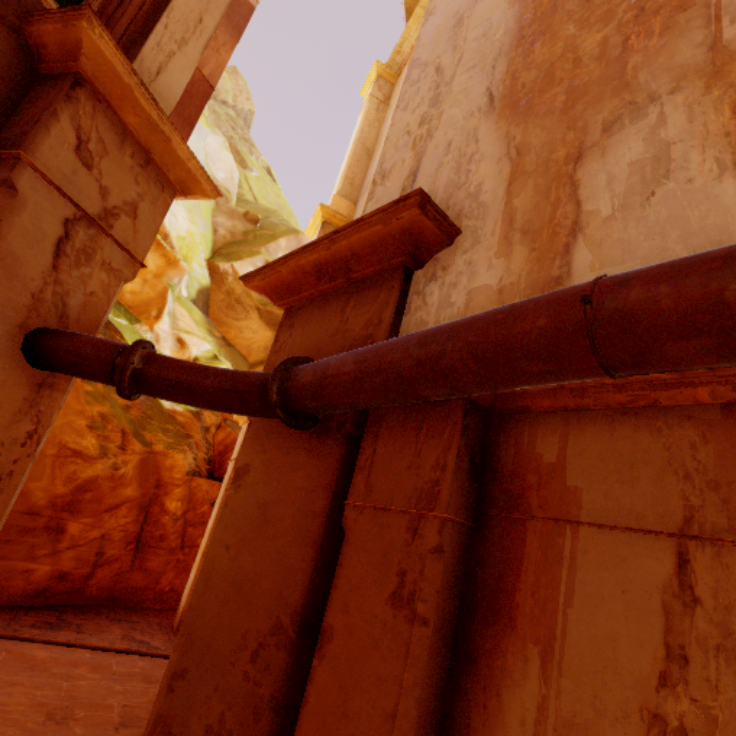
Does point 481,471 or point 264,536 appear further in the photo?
point 264,536

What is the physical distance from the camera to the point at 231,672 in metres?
4.23

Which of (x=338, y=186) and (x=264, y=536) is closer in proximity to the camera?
(x=264, y=536)

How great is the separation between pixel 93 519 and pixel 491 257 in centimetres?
1119

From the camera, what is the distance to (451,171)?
5.53 metres

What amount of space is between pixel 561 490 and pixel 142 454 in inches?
472

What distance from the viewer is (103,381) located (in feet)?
17.8

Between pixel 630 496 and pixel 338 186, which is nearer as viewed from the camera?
pixel 630 496

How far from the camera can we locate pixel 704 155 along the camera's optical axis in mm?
3263

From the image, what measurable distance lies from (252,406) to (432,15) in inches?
295

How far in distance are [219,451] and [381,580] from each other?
14.2 metres

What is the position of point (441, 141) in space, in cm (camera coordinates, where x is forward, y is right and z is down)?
(601, 94, -290)

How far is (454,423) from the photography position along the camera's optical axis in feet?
11.0

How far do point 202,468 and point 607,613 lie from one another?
559 inches

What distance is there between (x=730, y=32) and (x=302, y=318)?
4967 mm

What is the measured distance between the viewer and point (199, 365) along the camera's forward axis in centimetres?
545

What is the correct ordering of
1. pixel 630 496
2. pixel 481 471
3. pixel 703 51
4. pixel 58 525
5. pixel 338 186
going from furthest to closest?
pixel 338 186 → pixel 58 525 → pixel 703 51 → pixel 481 471 → pixel 630 496

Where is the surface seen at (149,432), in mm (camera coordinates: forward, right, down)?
(12825, -5950, 1786)

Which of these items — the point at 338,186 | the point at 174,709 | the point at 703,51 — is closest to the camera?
the point at 703,51

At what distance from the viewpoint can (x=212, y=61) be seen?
1328 cm

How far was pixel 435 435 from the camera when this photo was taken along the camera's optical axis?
3.44 metres

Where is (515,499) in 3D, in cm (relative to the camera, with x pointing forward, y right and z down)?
(307, 99, 89)

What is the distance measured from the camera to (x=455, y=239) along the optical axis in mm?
4898
